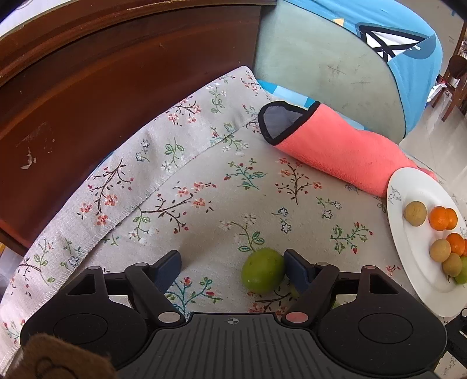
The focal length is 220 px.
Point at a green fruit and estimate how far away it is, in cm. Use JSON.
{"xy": [263, 270], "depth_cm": 14.0}
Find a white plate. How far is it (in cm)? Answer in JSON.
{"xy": [409, 184], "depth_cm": 21.8}
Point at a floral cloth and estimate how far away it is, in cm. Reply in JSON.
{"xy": [244, 198], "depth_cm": 20.0}
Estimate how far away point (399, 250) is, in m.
0.16
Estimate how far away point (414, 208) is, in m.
0.18
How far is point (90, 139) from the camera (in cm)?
15.8
